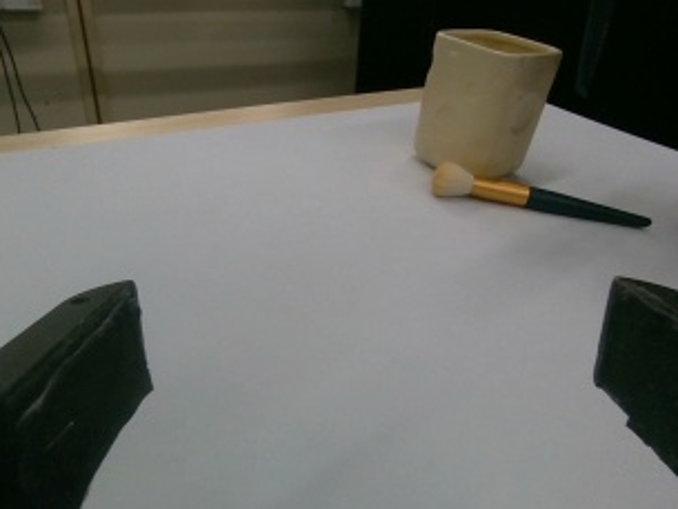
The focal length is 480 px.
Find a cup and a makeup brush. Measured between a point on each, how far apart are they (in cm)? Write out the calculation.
Cup: pixel (490, 76), depth ≈ 36.1 cm
Makeup brush: pixel (454, 183), depth ≈ 38.4 cm
Gap across the image ≈ 7.9 cm
Depth gap = 38.4 - 36.1 = 2.3 cm
Distance = √(gap across the image² + depth gap²) = √(7.9² + 2.3²) = 8.2 cm
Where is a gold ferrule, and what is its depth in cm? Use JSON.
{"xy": [503, 192], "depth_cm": 38.6}
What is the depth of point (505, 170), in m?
0.418
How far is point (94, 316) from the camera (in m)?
0.077
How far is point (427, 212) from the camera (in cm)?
37.0
